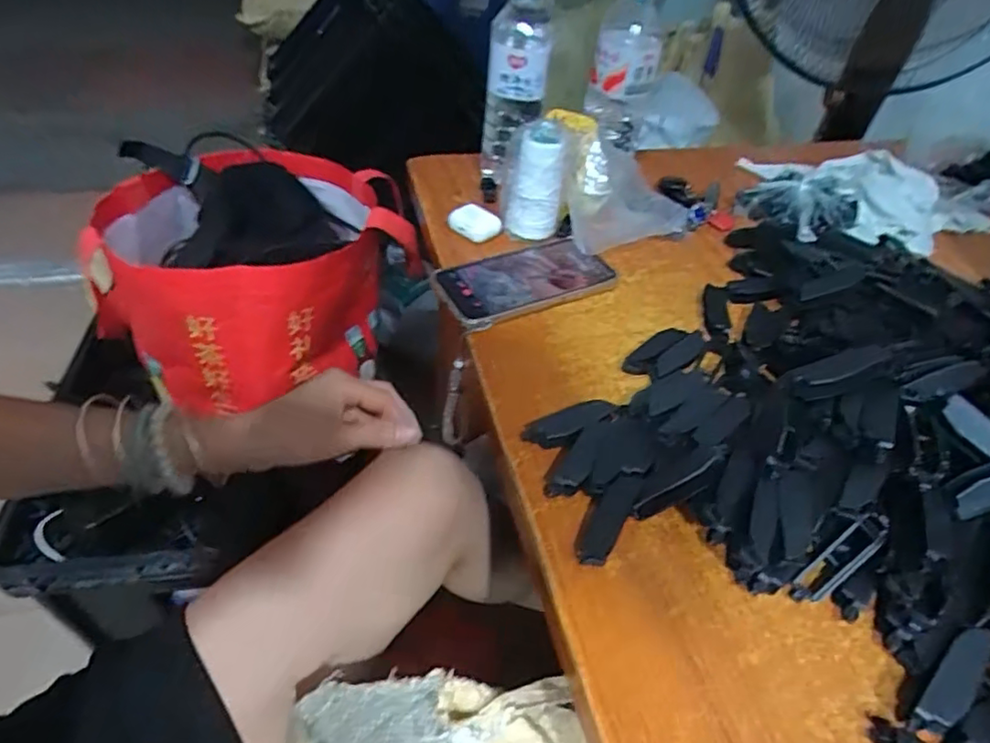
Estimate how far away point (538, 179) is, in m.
0.550
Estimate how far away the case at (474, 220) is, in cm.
59.9
